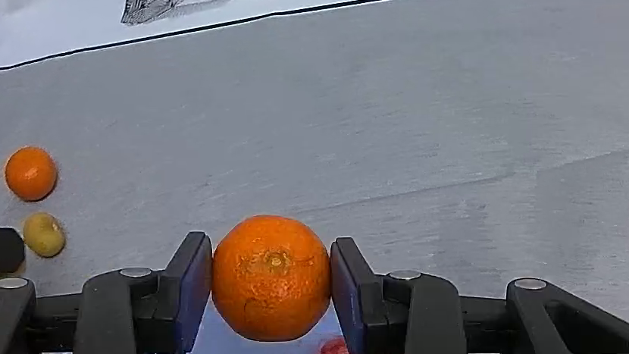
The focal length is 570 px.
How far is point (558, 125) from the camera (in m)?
0.33
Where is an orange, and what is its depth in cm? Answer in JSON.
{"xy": [272, 279], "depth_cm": 13.0}
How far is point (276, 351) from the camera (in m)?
0.27
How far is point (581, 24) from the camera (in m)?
0.39
